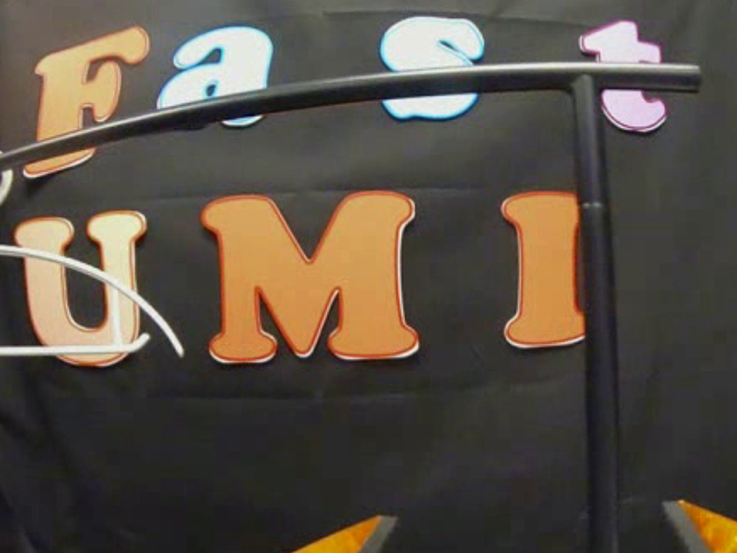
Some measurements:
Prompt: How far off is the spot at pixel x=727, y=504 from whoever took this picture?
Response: It's 33.7 inches away.

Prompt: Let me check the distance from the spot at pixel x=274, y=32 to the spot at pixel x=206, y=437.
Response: Roughly 34.6 inches.

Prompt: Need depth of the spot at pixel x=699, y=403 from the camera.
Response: The spot at pixel x=699, y=403 sits about 34.7 inches away.

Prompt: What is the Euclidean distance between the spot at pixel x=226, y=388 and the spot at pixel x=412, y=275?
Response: Just about 16.0 inches.

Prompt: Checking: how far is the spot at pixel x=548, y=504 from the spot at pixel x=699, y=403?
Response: About 14.9 inches apart.

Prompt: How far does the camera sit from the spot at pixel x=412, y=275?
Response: 36.5 inches.

